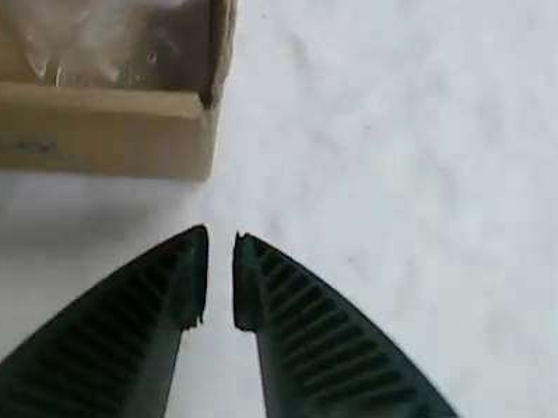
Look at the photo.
farther one between pixel x=7, y=392 and pixel x=501, y=81 = pixel x=501, y=81
camera depth of pixel x=425, y=315 = 6.5 in
pixel x=231, y=125 camera distance = 6.9 in
pixel x=223, y=256 distance to camera = 6.5 in
lens-to-pixel x=332, y=266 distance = 6.6 in
pixel x=88, y=348 camera distance = 3.9 in
pixel x=7, y=392 / pixel x=501, y=81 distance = 6.0 in
